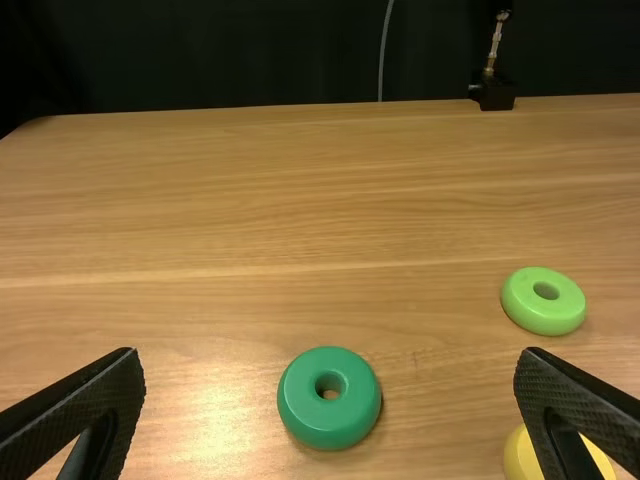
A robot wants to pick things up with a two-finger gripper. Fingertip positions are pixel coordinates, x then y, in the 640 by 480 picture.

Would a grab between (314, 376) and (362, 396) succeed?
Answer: No

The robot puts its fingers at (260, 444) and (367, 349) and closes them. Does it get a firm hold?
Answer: Yes

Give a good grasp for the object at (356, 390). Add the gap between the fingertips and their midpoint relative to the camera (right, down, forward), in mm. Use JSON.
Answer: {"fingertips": [[260, 405], [397, 401]], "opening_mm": 78, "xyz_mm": [3, 95, 222]}

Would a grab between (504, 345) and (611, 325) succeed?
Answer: No

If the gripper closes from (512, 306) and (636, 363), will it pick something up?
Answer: No

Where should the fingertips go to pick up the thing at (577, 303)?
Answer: [[486, 283], [597, 334]]

